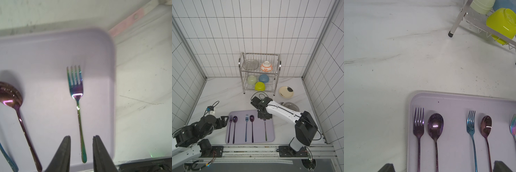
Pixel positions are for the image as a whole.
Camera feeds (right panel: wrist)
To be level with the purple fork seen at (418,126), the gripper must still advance 14 centimeters.
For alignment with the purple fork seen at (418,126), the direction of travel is left.
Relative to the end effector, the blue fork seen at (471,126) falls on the right.
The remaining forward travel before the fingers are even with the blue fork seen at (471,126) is 18 centimeters.
